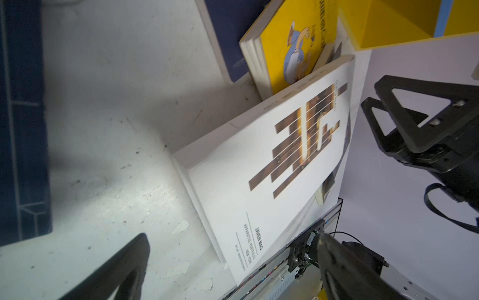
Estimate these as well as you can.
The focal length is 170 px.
Input: Is 4 centimeters more than the distance from the fingertips to the large white book @ (259, 169)? Return a boolean.
Output: false
